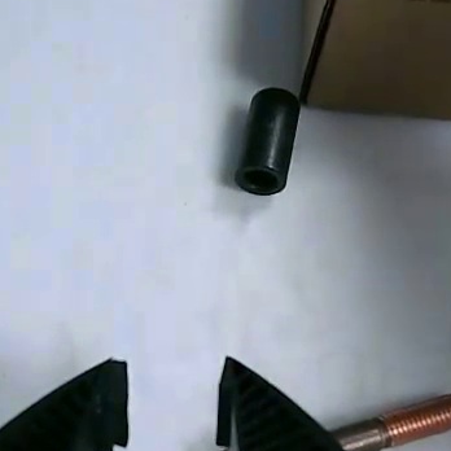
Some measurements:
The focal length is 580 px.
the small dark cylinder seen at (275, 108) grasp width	16mm
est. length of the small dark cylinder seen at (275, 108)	37mm
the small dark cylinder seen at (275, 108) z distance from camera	203mm
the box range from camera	191mm
